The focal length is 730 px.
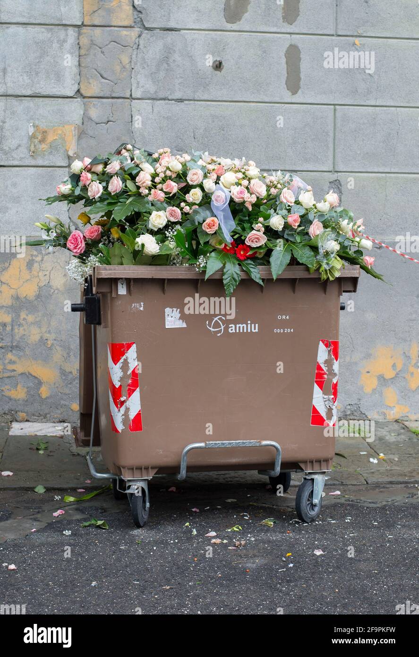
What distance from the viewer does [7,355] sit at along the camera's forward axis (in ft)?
20.0

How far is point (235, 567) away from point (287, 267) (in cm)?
153

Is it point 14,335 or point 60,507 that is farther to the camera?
point 14,335

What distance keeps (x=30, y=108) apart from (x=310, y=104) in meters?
2.33

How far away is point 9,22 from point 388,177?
11.1ft

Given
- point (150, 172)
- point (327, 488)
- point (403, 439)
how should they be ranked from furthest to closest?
point (403, 439) → point (327, 488) → point (150, 172)

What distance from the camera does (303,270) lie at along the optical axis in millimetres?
3879

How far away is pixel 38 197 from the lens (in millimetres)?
6039

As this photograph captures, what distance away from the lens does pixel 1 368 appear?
20.0 feet

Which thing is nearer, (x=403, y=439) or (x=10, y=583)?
(x=10, y=583)

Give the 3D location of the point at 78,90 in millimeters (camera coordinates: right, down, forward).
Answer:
(-1076, -1952, 6035)

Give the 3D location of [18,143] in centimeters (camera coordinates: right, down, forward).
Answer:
(-156, -151, 600)

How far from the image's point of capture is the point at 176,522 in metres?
4.12

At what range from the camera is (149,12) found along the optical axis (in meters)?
6.04

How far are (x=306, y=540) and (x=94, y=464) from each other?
2.09 metres

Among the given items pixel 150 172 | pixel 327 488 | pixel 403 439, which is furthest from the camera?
pixel 403 439

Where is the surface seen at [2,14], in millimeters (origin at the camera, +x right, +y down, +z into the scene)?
(-1665, -2522, 5906)

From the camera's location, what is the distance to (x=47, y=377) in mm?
6148

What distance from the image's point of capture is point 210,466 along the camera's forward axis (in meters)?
3.96

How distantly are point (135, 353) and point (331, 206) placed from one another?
1.34 metres

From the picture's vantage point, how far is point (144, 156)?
4102 mm

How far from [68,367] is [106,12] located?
9.61 feet
